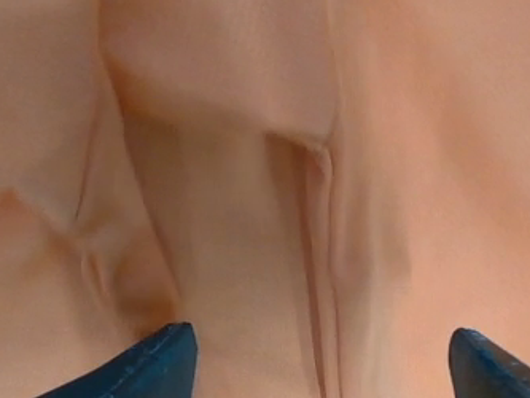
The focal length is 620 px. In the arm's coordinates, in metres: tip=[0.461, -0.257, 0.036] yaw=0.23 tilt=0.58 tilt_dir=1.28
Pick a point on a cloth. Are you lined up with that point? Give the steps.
Cloth: pixel (296, 118)
Spot straight below the gripper: (305, 321)
Offset right in the image ≈ -0.003 m
Offset up in the image ≈ 0.052 m
Image right, in the arm's axes = (cos(yaw), sin(yaw)) = (cos(0.23), sin(0.23)) = (0.974, 0.228)
Image up, in the arm's axes = (-sin(yaw), cos(yaw)) = (-0.228, 0.974)
Move = offset right × image right + offset up × image up = -0.003 × (0.974, 0.228) + 0.052 × (-0.228, 0.974) = (-0.015, 0.050) m
Goal = tip + move = (0.461, -0.257) + (-0.015, 0.050) = (0.446, -0.207) m
Length of the move = √((-0.015)² + 0.050²) = 0.052 m
Lined up (within 0.02 m)? 0.052 ≥ 0.02, so no
